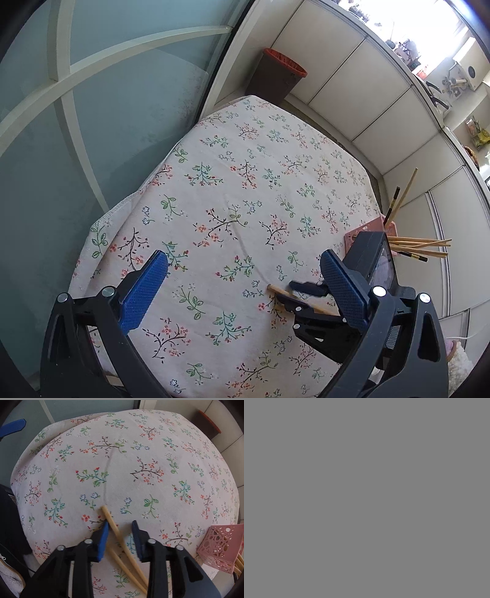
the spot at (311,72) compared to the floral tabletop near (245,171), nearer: The floral tabletop near (245,171)
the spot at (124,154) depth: 18.2 cm
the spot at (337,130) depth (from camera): 113.8 cm
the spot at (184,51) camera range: 16.3 cm
